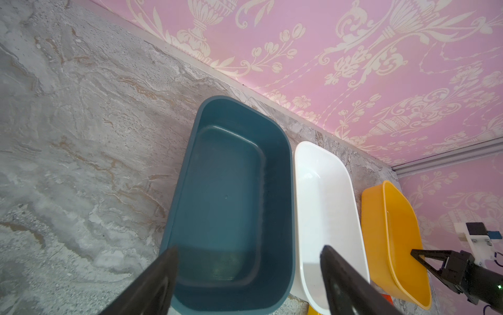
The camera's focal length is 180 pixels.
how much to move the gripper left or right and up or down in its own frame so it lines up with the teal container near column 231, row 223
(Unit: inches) left 1.0 inches, down 4.6 inches
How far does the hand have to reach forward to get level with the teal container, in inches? 5.2 inches
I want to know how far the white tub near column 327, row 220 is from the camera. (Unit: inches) 14.5 inches
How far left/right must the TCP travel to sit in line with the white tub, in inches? right 6.5 inches
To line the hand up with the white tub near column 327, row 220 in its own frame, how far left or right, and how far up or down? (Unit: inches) right 6.5 inches, down 7.6 inches
